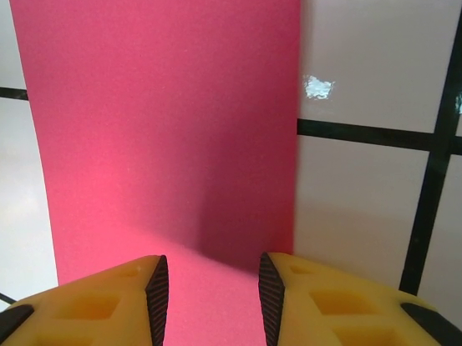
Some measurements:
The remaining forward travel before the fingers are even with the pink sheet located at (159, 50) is 28 mm.
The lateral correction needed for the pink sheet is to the left.
